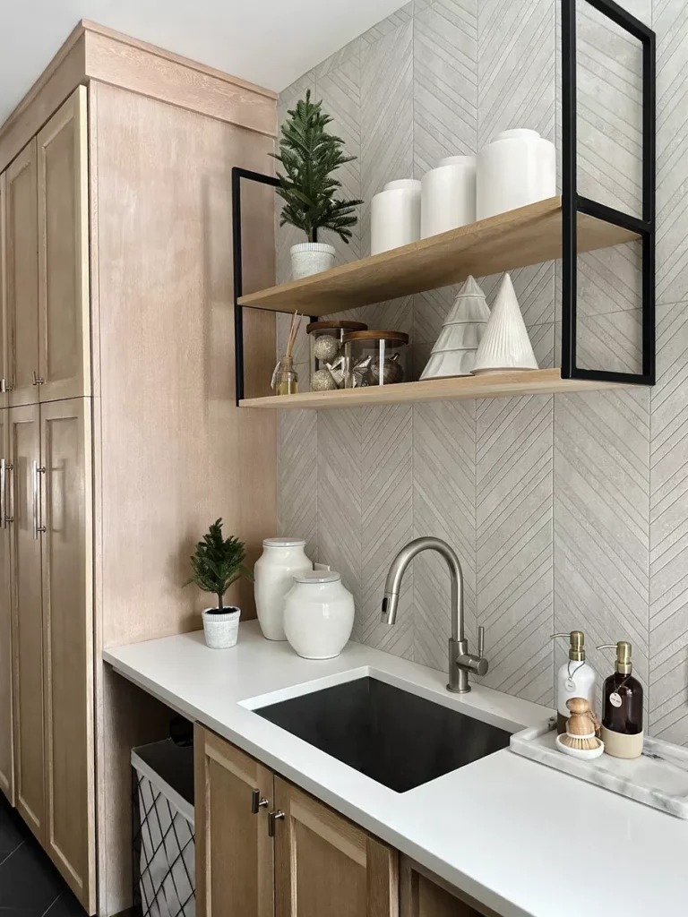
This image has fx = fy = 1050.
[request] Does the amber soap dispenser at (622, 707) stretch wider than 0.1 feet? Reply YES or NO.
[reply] YES.
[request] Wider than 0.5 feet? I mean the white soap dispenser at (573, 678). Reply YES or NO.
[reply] NO.
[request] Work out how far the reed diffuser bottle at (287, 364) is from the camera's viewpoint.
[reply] The distance from the camera to the reed diffuser bottle at (287, 364) is 9.0 feet.
